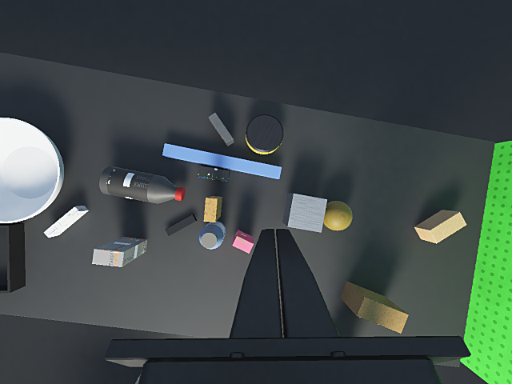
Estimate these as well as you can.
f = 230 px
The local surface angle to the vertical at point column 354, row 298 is 0°.
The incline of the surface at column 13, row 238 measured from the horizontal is 89°.
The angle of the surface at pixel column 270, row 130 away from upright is 90°.
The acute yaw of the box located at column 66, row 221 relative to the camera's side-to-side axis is 40°.
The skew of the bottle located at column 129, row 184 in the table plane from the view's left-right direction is 11°.
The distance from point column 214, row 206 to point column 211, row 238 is 6.1 cm.
